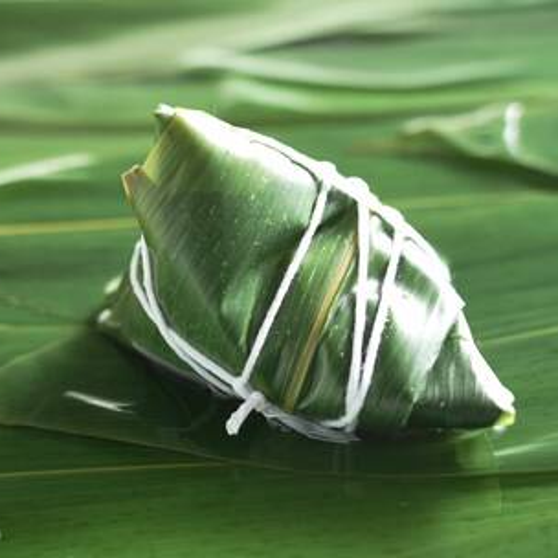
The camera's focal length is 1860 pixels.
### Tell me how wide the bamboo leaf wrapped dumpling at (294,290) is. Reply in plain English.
Close to 0.059 m.

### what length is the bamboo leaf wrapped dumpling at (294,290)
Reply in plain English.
Roughly 0.095 m at its longest.

